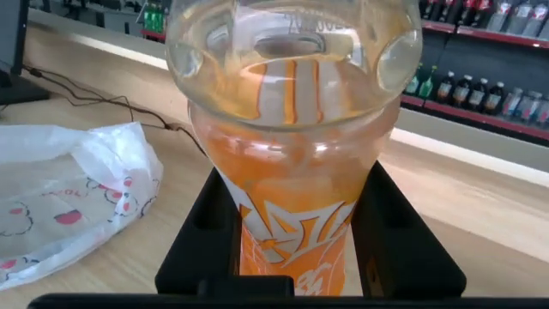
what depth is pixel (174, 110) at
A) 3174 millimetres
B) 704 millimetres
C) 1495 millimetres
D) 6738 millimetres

B) 704 millimetres

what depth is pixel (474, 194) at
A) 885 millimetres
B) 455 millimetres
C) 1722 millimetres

B) 455 millimetres

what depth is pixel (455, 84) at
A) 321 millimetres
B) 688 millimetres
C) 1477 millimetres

C) 1477 millimetres

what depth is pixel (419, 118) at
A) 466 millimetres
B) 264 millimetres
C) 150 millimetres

A) 466 millimetres

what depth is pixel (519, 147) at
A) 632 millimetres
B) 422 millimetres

B) 422 millimetres

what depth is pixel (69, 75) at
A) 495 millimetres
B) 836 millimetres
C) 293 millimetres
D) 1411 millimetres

B) 836 millimetres

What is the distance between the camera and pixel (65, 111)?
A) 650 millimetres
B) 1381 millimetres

A) 650 millimetres

